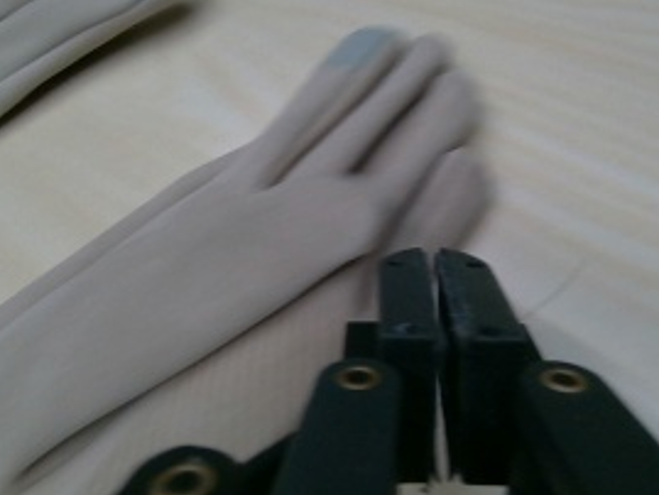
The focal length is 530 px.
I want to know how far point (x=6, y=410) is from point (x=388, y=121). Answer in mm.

~118 mm

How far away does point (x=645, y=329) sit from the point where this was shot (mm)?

~124 mm

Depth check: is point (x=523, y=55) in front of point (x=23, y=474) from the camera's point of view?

no

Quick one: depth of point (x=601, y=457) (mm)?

~52 mm

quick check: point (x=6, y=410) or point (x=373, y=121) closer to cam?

point (x=6, y=410)

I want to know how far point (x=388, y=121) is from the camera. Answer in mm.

~159 mm

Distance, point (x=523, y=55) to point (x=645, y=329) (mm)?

~103 mm

